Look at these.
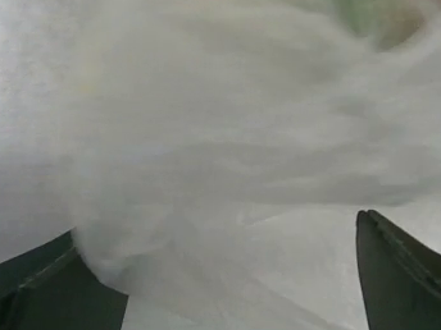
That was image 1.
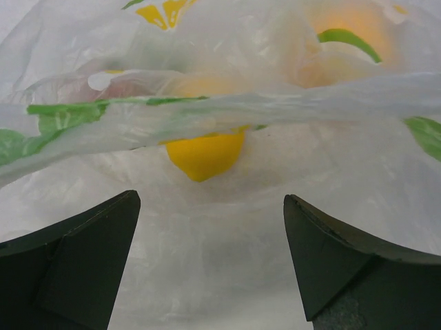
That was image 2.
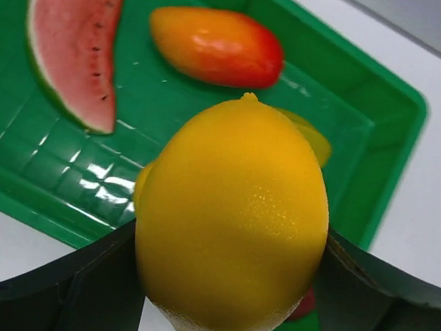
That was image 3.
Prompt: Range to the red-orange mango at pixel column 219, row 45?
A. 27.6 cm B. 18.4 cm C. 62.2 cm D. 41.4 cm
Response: A.

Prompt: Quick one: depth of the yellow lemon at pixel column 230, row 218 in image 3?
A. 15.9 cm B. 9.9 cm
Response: B.

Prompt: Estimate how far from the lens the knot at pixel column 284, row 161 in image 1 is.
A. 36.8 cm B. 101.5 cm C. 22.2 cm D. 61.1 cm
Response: C.

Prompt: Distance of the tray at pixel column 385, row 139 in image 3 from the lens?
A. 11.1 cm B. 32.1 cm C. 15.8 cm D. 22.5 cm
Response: B.

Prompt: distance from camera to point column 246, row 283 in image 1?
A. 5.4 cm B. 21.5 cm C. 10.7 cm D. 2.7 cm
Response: B.

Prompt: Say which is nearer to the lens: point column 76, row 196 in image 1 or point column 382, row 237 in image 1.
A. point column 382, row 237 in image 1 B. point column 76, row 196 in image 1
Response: A.

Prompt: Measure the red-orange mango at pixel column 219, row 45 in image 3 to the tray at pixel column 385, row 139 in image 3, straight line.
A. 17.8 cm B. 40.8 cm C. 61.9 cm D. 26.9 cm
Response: A.

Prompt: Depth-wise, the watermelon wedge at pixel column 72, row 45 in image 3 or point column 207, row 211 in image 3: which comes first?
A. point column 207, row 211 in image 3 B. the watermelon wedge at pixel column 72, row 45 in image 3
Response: A.

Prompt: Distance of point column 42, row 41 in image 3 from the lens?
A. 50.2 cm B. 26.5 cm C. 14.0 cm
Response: B.

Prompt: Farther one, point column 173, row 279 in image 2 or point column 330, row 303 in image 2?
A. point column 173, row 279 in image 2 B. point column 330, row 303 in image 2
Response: A.

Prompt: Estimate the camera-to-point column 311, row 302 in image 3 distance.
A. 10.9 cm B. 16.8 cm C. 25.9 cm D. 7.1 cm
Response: C.

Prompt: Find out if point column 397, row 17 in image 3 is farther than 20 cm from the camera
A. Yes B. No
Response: A.

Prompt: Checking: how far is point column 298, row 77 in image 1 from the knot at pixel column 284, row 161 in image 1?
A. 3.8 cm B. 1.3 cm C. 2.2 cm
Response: A.

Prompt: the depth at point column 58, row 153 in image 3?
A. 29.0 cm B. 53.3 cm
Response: A.

